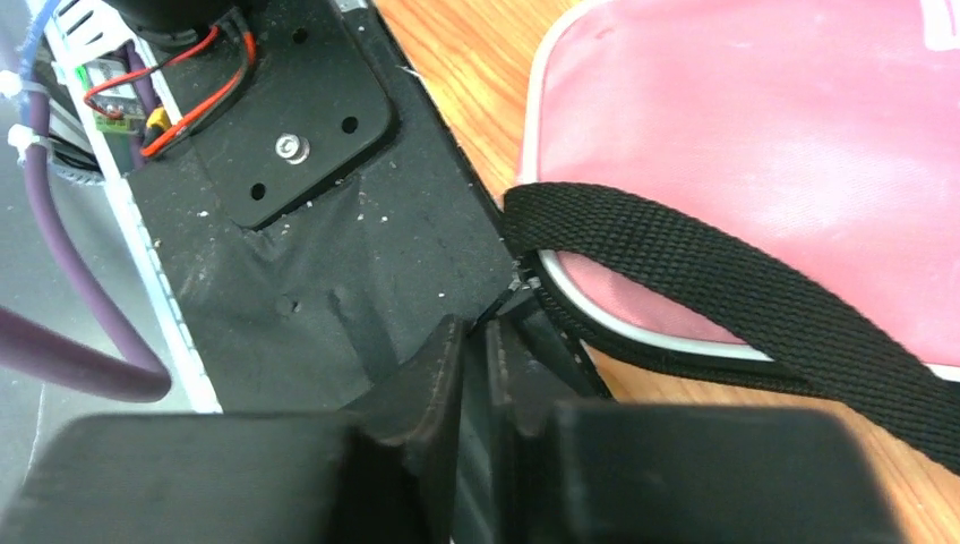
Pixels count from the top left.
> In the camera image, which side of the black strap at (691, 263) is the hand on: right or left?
left
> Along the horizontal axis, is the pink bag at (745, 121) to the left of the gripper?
no
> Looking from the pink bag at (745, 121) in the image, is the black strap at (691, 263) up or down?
down
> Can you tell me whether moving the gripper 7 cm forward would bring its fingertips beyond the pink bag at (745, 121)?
yes
